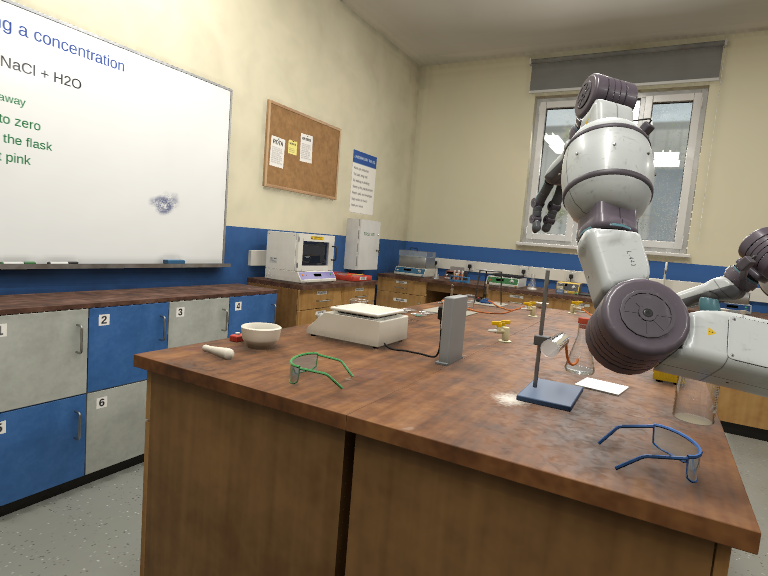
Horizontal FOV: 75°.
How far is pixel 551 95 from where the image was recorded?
4.818m

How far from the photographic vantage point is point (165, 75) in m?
2.777

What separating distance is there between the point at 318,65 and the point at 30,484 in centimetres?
331.2

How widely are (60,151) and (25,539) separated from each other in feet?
5.464

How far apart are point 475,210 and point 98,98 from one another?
11.924ft

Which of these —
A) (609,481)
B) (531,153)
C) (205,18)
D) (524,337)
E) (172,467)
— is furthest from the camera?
(531,153)

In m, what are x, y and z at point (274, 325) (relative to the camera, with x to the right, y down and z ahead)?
(-0.328, 0.112, 1.499)

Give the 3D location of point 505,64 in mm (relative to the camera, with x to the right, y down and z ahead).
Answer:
(1216, -2237, 5012)

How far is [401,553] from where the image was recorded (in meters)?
0.942

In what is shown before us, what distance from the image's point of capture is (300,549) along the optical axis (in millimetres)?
1062

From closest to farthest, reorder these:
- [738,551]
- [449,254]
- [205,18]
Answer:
[738,551]
[205,18]
[449,254]

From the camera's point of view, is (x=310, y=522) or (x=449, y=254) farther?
(x=449, y=254)

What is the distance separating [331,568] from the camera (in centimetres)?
102.4

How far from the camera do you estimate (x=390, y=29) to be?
456.7 centimetres

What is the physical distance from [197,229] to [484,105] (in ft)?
10.990

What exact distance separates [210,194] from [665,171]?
5260mm

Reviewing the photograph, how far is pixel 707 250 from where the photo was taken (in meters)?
4.258

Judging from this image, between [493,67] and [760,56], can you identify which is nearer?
[760,56]

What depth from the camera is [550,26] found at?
167.11 inches

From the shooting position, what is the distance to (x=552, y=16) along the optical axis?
406.3 cm

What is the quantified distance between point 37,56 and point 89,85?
23.9 centimetres

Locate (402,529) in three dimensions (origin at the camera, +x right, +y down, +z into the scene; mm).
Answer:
(35, 453, 939)
